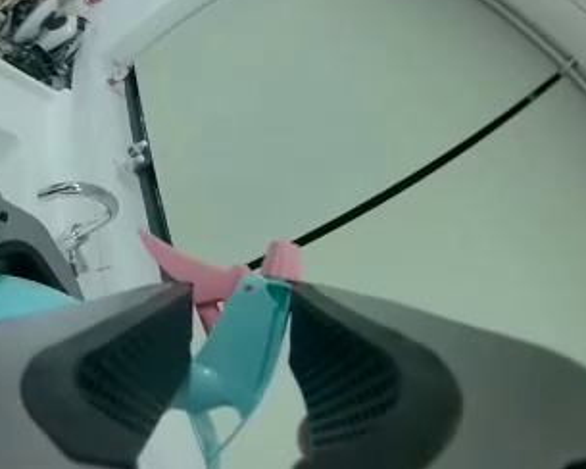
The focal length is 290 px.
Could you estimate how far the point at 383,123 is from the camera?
3.929 ft

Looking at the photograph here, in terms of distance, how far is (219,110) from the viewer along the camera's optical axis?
1425 millimetres

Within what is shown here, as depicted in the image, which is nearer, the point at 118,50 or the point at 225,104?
the point at 225,104

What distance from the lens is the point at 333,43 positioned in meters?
1.305

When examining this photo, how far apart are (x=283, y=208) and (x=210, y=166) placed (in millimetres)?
451

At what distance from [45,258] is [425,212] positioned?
1.179 metres

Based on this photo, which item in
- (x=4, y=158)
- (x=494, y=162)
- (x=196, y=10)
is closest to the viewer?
(x=4, y=158)

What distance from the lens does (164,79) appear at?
1.586 m

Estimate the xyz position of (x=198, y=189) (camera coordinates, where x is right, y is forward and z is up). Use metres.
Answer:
(-0.466, 1.389, 0.212)

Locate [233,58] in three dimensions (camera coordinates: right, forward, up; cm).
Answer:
(-33.0, 145.9, 102.0)

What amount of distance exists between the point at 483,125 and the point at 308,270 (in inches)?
36.91

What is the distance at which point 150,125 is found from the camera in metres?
1.544

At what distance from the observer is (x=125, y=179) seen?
1426 mm

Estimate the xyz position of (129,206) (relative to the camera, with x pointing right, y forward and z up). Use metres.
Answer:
(-0.857, 1.393, 0.111)

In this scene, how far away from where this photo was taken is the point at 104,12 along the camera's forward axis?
170.2 centimetres

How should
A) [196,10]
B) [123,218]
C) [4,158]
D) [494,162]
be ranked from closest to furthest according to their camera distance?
[4,158] < [494,162] < [123,218] < [196,10]

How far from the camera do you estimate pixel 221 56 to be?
4.867 feet

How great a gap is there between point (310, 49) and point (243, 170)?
75.6 cm

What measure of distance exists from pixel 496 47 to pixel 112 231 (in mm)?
2050

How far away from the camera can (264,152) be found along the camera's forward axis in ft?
4.349

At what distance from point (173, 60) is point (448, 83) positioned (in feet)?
5.475

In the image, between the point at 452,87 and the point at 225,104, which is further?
the point at 225,104

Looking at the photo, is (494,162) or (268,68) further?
(268,68)
